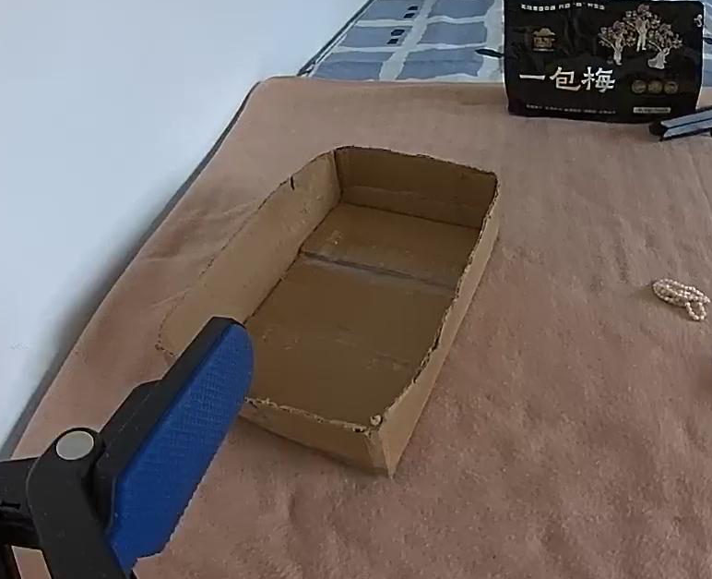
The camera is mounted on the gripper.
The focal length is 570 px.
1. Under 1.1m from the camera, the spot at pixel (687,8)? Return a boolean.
true
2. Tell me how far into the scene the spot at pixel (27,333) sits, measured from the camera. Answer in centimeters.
42.8cm
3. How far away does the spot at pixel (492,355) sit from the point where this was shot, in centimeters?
39.5cm
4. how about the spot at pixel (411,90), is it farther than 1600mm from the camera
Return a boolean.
false
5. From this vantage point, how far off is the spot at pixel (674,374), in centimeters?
34.7cm
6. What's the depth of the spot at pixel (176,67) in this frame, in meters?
0.581m
